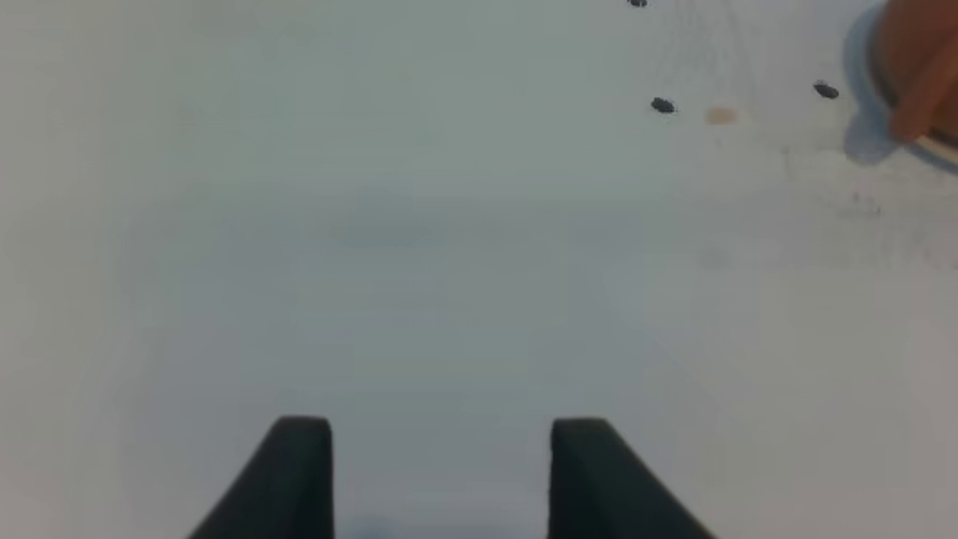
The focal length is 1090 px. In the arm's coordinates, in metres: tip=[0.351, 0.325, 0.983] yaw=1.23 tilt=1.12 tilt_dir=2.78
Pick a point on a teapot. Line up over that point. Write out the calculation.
Teapot: pixel (940, 47)
Spot straight below the gripper: below the picture
Offset right in the picture ≈ 0.204 m
Offset up in the picture ≈ 0.257 m
Picture right, in the arm's axes = (cos(yaw), sin(yaw)) = (cos(1.23), sin(1.23)) = (0.334, 0.942)
Picture up, in the arm's axes = (-sin(yaw), cos(yaw)) = (-0.942, 0.334)
Move = offset right · picture right + offset up · picture up = 0.204 · (0.334, 0.942) + 0.257 · (-0.942, 0.334) = (-0.174, 0.278) m
Target = tip + move = (0.351, 0.325) + (-0.174, 0.278) = (0.177, 0.603) m
Distance to move = √((-0.174)² + 0.278²) = 0.328 m
Lined up before the move (within 0.02 m)? 0.328 ≥ 0.02, so no
